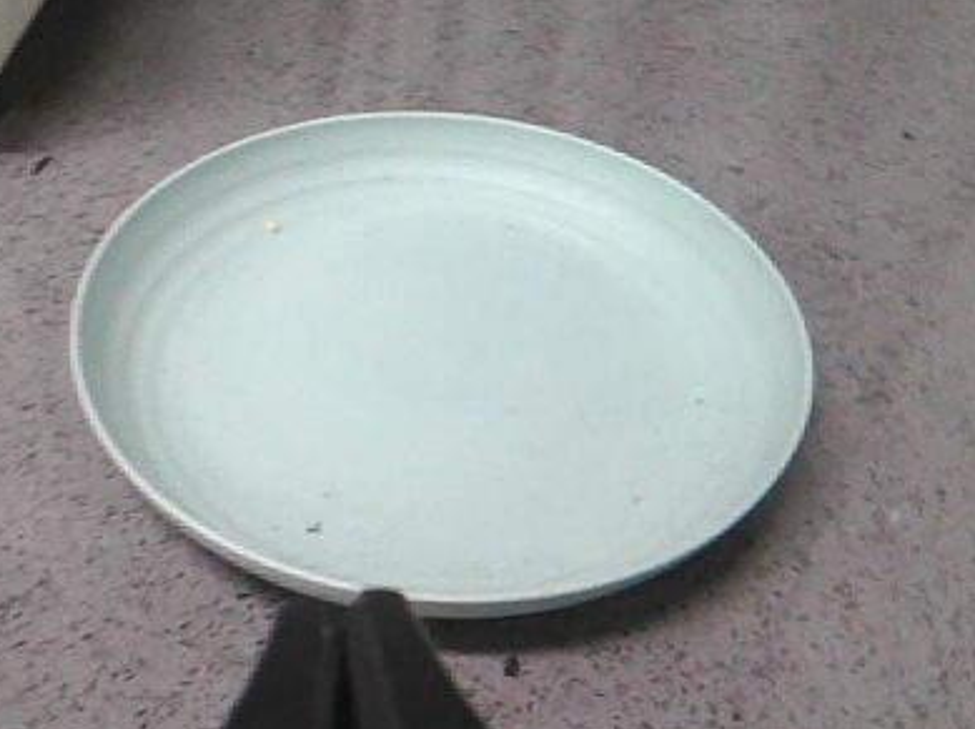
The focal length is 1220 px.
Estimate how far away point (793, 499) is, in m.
0.325
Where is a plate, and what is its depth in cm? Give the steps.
Pixel: (457, 361)
Edge pixels: (73, 364), (810, 364)
Size in pixels = 810 − 73 = 737 px
Physical size ≈ 19.4 cm
Distance = focal length × physical size / size in pixels = 1220 × 19.4 / 737 = 32.1 cm
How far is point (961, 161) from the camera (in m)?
0.450
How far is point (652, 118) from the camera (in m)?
0.466
